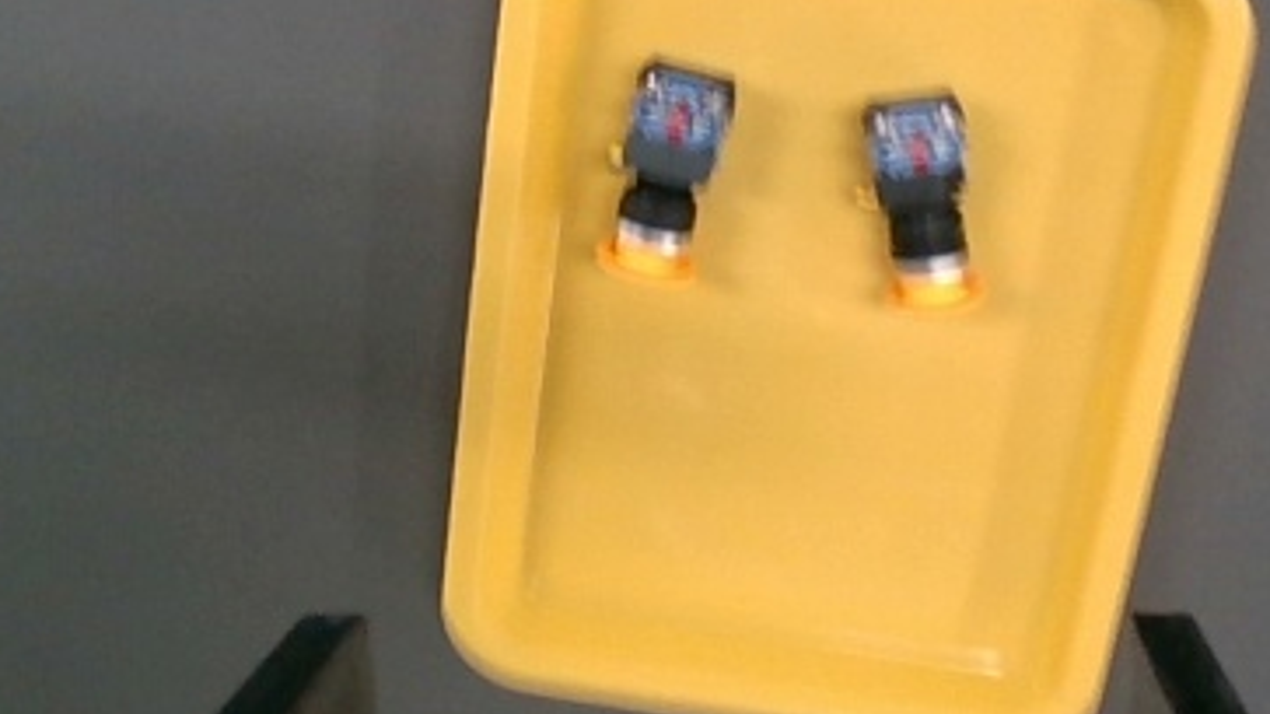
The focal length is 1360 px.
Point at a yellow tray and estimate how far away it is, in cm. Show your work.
Position in the image: (757, 498)
Edge pixels: (478, 252), (1177, 361)
Size in pixels = √((1177 − 478)² + (361 − 252)²) = 707 px
Physical size ≈ 26.6 cm
Distance = focal length × physical size ÷ size in pixels = 1360 × 26.6 ÷ 707 = 51.2 cm
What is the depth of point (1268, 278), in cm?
53.0
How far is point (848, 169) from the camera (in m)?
0.523
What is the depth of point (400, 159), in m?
0.531
